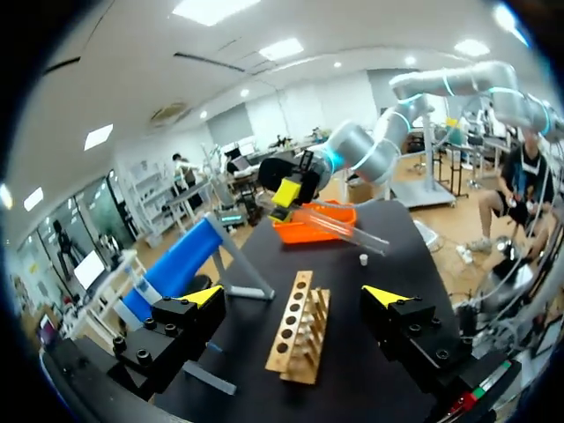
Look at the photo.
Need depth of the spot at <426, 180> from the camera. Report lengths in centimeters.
200.7 centimeters
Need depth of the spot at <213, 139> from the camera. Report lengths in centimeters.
561.8 centimeters
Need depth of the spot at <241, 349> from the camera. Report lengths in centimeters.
35.6 centimeters
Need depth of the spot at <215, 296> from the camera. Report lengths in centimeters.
9.0 centimeters
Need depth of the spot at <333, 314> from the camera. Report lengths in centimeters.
39.2 centimeters
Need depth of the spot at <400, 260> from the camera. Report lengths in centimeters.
46.5 centimeters
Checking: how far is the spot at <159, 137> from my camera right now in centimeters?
373.1 centimeters
